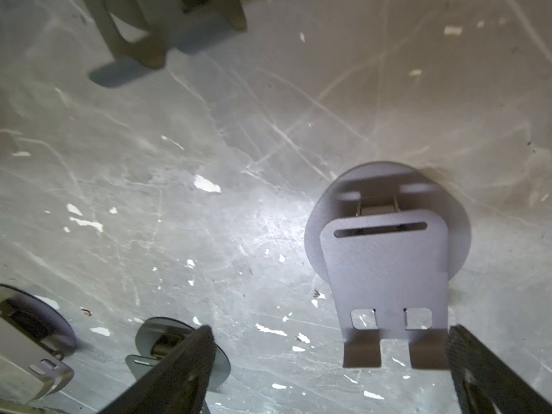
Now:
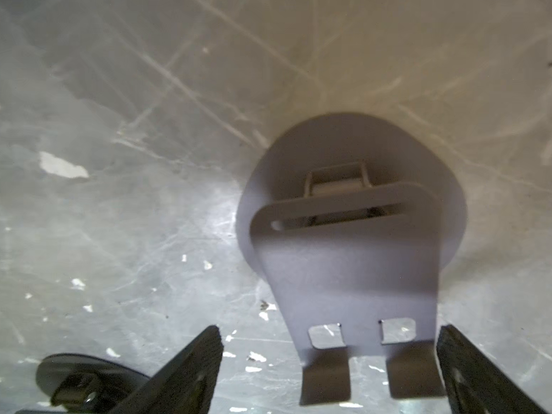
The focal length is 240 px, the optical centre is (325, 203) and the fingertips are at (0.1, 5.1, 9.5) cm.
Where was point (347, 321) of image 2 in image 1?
[380, 307]
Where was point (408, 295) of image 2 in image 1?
[426, 290]
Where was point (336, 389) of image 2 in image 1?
[368, 358]
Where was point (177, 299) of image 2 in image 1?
[255, 282]
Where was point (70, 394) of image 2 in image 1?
[164, 348]
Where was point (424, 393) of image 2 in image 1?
[434, 369]
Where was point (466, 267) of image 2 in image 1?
[474, 279]
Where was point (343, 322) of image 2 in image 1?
[377, 308]
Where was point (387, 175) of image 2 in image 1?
[411, 204]
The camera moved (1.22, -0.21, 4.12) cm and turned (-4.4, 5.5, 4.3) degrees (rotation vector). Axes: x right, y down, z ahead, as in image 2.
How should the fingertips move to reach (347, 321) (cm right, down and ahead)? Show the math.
In image 1: (380, 307)
Lens distortion: small
Corrected for the turn = (380, 307) rotated by (4.4, -5.5, -4.3) degrees = (362, 281)
Shift in y = 281 − 321 = -40 px
Pixels from centre = 281 − 203 = 78 px
Depth = (focal length × move down − pixels from centre × move ahead) ÷ shift = (240 × (-0.21) − 78 × 4.12) ÷ (-40) = (-50.4 − 321.36) ÷ (-40) = -371.76 ÷ (-40) = 9.3 cm
Right of the camera ≈ 0.8 cm
Down from the camera ≈ 4.3 cm
Offset = (right, down, depth) − fingertips = (0.8, 4.3, 9.3) − (0.1, 5.1, 9.5) = (0.7, -0.8, -0.2) cm
If I closed now, would that point be between the fingertips? yes
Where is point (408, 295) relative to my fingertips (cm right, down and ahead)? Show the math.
In image 1: (426, 290)
Lens distortion: small
Corrected for the turn = (426, 290) rotated by (4.4, -5.5, -4.3) degrees = (403, 261)
Shift in y = 261 − 295 = -34 px
Pixels from centre = 261 − 203 = 58 px
Depth = (focal length × move down − pixels from centre × move ahead) ÷ shift = (240 × (-0.21) − 58 × 4.12) ÷ (-34) = (-50.4 − 238.96) ÷ (-34) = -289.36 ÷ (-34) = 8.5 cm
Right of the camera ≈ 2.9 cm
Down from the camera ≈ 3.0 cm
Offset = (right, down, depth) − fingertips = (2.9, 3.0, 8.5) − (0.1, 5.1, 9.5) = (2.8, -2.1, -1.0) cm
If I closed now, would that point be between the fingertips? no
